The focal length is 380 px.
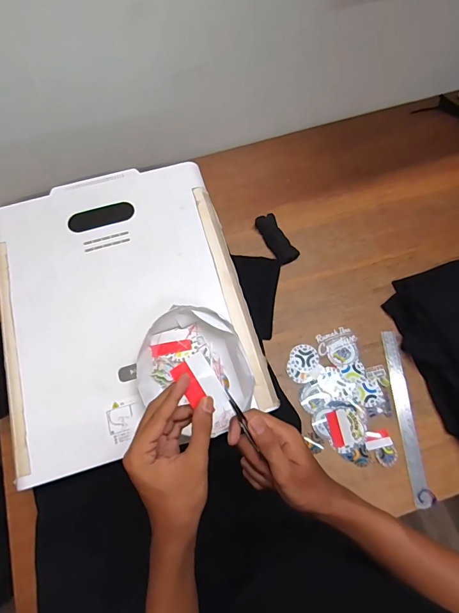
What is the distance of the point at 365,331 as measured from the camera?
80.0cm

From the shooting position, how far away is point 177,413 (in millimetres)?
403

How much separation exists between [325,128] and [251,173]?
240 millimetres

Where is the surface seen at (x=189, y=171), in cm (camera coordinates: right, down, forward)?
(-7.8, -26.4, 73.5)

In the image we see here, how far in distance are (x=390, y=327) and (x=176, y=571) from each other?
2.071ft

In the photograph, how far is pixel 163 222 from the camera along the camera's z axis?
69.5 cm

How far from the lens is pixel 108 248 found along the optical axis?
68.0cm

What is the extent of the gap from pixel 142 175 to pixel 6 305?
1.123 ft

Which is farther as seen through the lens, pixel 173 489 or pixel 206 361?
pixel 206 361

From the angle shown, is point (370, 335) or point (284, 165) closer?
point (370, 335)

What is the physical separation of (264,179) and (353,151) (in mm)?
236

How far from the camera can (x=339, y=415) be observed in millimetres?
727

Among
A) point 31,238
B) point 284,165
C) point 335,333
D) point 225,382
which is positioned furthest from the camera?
point 284,165

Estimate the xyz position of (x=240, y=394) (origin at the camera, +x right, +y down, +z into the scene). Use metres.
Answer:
(0.017, 0.134, 0.572)

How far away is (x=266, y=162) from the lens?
1019 mm

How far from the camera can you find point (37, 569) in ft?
2.048

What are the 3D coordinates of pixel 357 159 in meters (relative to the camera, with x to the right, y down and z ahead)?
(0.323, -0.371, 0.952)

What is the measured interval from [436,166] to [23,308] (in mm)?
967

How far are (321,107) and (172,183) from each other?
514 millimetres

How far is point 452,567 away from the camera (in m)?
0.368

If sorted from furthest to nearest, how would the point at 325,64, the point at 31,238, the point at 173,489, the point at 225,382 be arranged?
1. the point at 325,64
2. the point at 31,238
3. the point at 225,382
4. the point at 173,489

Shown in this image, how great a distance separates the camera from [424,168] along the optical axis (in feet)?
3.040
